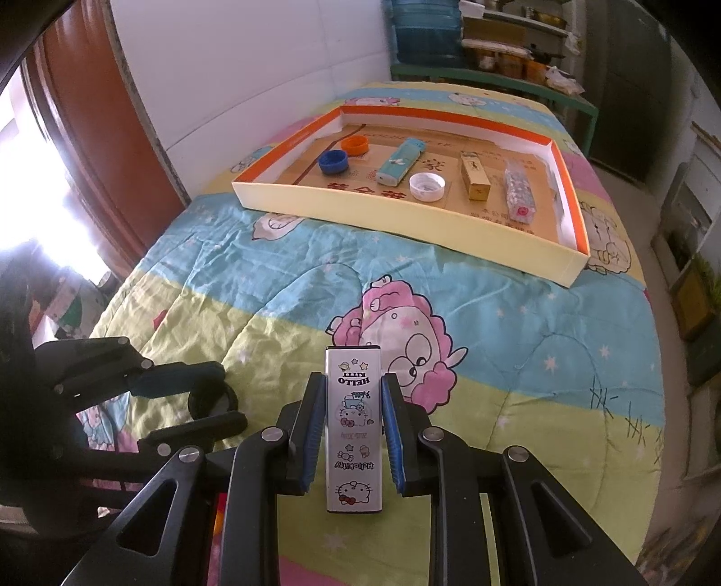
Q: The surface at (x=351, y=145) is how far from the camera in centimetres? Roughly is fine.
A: 28 cm.
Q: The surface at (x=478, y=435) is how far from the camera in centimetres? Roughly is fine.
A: 12 cm.
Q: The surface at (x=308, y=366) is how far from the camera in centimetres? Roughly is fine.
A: 15 cm.
